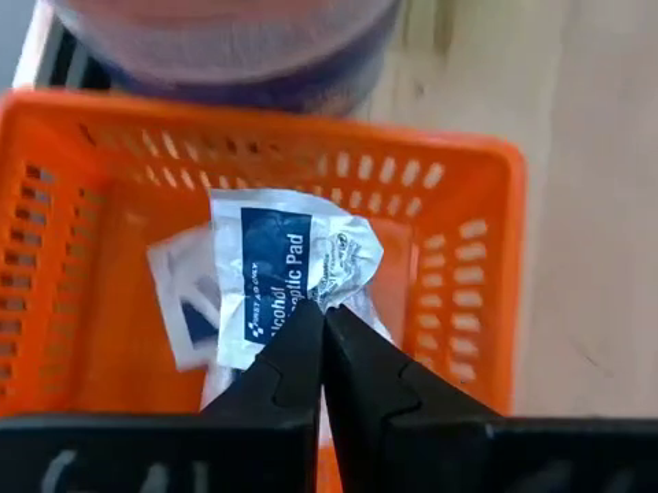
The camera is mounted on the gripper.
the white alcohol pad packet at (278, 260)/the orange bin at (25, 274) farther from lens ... The orange bin
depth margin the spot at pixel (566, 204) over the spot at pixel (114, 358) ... 0.024 m
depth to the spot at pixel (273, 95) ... 0.120 m
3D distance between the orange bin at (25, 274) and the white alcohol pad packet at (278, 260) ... 0.086 m
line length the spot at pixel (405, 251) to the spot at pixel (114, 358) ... 0.116 m
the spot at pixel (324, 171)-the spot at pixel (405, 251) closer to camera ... The spot at pixel (324, 171)
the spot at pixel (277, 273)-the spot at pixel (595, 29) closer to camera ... The spot at pixel (277, 273)
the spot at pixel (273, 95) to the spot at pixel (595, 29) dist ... 0.152 m
